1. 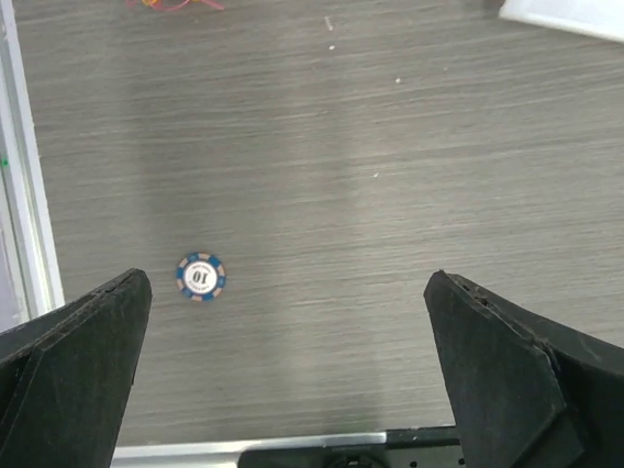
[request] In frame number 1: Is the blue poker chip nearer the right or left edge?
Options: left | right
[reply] left
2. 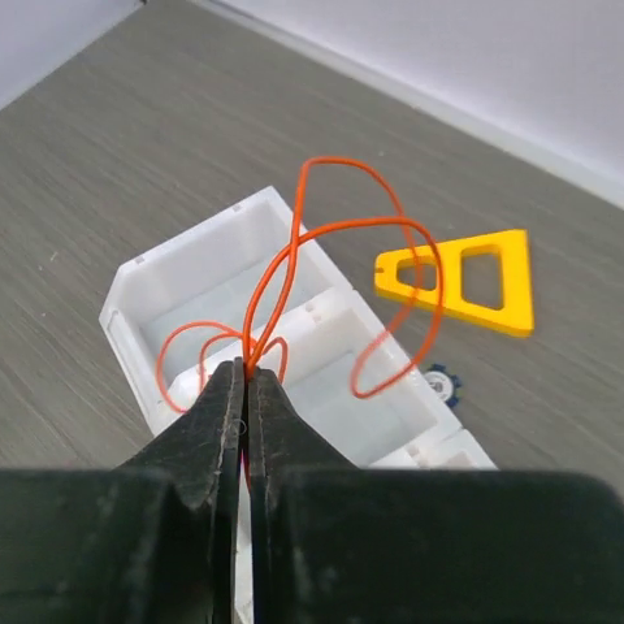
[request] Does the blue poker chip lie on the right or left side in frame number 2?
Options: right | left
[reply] right
